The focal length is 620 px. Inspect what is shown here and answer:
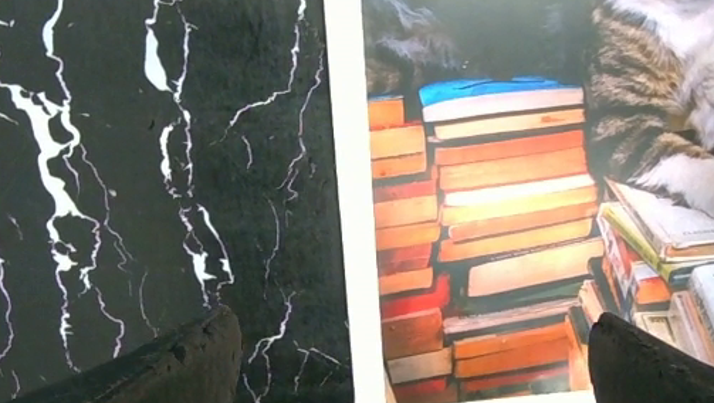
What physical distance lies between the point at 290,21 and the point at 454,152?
0.325 ft

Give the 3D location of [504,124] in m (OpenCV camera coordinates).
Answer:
(0.074, -0.039, 0.305)

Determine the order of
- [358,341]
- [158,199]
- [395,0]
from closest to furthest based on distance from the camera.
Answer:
[395,0]
[158,199]
[358,341]

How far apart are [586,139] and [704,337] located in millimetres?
151

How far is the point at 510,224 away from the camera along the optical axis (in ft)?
1.05

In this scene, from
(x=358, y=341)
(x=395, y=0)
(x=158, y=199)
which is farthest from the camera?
(x=358, y=341)

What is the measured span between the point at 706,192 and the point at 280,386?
0.855 feet

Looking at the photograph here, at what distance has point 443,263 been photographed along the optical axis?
325 millimetres

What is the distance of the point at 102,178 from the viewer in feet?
1.00

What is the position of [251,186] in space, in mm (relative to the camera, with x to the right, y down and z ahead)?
(-51, -7, 311)

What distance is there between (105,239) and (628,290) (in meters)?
0.28

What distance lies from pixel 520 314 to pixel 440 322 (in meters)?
0.05

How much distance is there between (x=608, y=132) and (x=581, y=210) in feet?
0.14

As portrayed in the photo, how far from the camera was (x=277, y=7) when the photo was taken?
0.944 feet

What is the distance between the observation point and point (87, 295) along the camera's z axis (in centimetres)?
32.3

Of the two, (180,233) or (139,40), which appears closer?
(139,40)

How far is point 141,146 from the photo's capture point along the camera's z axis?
0.30 metres

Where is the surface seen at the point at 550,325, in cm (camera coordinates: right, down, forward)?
(11.1, 7.1, 33.9)

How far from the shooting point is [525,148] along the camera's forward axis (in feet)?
1.01

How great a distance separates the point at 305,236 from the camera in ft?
1.05

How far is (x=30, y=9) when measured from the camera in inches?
11.17

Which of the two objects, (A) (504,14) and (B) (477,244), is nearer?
(A) (504,14)

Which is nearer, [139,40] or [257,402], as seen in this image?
[139,40]
